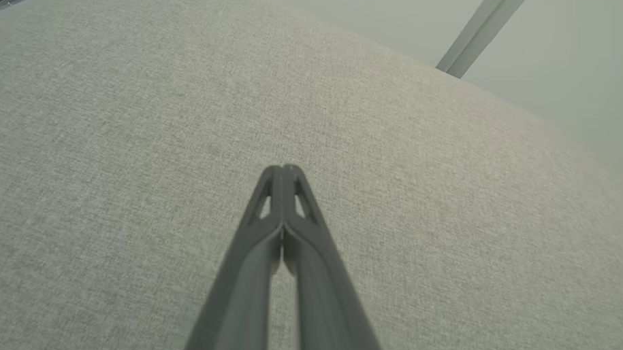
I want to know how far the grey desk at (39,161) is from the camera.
about 15.6 centimeters
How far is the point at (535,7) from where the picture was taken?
about 69.8 centimeters
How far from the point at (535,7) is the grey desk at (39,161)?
about 87.4 centimeters
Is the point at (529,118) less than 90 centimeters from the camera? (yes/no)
yes
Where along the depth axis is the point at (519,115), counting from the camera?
about 44.9 centimeters
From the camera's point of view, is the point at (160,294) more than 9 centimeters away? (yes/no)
yes
